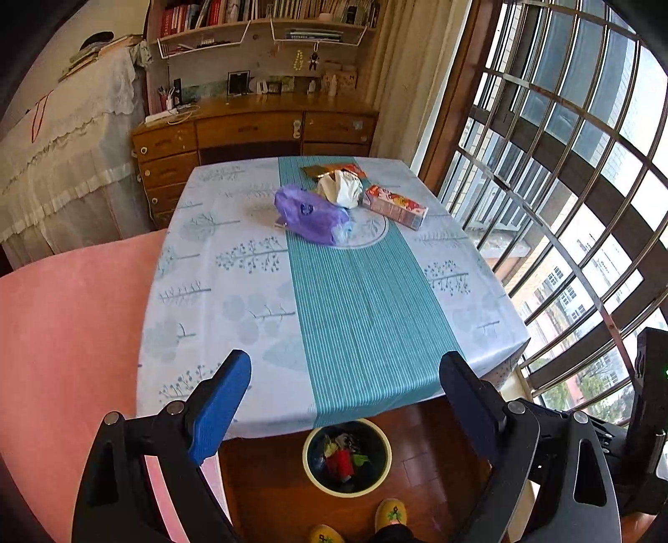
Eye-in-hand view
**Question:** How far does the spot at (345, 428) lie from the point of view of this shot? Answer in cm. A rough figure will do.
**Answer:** 76 centimeters

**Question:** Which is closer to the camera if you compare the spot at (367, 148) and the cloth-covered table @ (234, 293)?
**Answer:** the cloth-covered table @ (234, 293)

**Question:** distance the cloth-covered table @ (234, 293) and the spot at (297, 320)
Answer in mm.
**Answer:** 111 millimeters

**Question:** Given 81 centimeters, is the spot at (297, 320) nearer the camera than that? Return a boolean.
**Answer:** true

